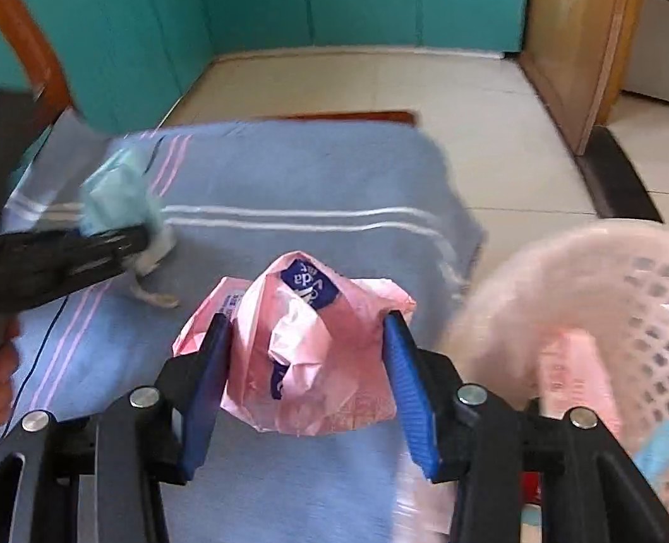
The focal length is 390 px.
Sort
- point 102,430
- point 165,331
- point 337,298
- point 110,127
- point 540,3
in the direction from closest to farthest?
1. point 102,430
2. point 337,298
3. point 165,331
4. point 110,127
5. point 540,3

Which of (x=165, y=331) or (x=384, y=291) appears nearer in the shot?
(x=384, y=291)

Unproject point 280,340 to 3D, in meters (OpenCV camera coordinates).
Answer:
(-0.015, 0.020, 0.111)

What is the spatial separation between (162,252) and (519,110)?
1248 mm

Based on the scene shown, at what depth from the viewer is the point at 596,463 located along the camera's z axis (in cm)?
5.8

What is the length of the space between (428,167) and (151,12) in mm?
1147

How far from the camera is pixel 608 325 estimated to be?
0.241 metres

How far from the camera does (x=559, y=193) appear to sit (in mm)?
889

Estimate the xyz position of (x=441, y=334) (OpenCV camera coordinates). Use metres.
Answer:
(0.062, 0.038, 0.219)

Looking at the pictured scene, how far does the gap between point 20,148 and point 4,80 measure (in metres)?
0.679

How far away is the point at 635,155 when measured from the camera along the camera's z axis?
0.962 meters

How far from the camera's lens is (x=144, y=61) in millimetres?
956

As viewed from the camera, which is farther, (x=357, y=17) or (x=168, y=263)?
(x=357, y=17)

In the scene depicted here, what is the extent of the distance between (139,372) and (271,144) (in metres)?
0.220

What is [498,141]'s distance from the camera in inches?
40.47

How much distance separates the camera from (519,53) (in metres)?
1.285

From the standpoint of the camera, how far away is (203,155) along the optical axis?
0.333 meters
